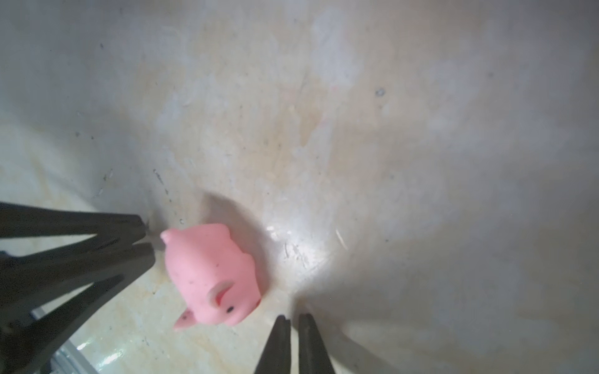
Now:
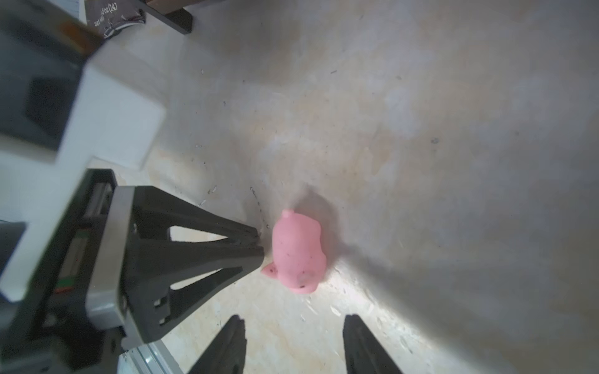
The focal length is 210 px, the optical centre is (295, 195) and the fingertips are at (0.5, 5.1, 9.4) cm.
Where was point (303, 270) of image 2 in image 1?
[212, 287]
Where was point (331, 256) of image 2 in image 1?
[260, 257]
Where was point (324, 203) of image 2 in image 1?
[245, 187]
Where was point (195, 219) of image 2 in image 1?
[35, 224]
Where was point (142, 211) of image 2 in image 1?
out of view
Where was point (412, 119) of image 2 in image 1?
[349, 60]
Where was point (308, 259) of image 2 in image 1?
[215, 269]
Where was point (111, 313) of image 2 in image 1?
out of view
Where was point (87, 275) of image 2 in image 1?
out of view
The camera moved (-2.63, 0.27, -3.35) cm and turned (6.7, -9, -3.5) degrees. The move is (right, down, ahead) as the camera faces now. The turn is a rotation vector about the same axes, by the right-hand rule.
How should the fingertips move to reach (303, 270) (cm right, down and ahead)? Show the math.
Match in image 1: (212, 287)
Lens distortion: small
With the camera's turn undone = (212, 287) rotated by (-6.7, 9, 3.5) degrees = (238, 308)
Disparity in x = 238 − 303 = -65 px
Pixels from centre = 238 − 295 = -57 px
Depth = (focal length × move right − pixels from centre × move ahead) / disparity = (210 × (-2.63) − (-57) × (-3.35)) / (-65) = (-552.3 − 190.95) / (-65) = -743.25 / (-65) = 11.4 cm
Right of the camera ≈ 0.4 cm
Down from the camera ≈ 3.8 cm
Offset = (right, down, depth) − fingertips = (0.4, 3.8, 11.4) − (0.5, 5.1, 9.4) = (-0.1, -1.3, 2.0) cm
If I closed now, would that point be between the fingertips? no
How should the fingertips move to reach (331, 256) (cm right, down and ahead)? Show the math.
Match in image 1: (260, 257)
Lens distortion: small
With the camera's turn undone = (260, 257) rotated by (-6.7, 9, 3.5) degrees = (288, 282)
Disparity in x = 288 − 331 = -43 px
Pixels from centre = 288 − 295 = -7 px
Depth = (focal length × move right − pixels from centre × move ahead) / disparity = (210 × (-2.63) − (-7) × (-3.35)) / (-43) = (-552.3 − 23.45) / (-43) = -575.75 / (-43) = 13.4 cm
Right of the camera ≈ 2.3 cm
Down from the camera ≈ 3.6 cm
Offset = (right, down, depth) − fingertips = (2.3, 3.6, 13.4) − (0.5, 5.1, 9.4) = (1.8, -1.5, 4.0) cm
If I closed now, would that point be between the fingertips? no
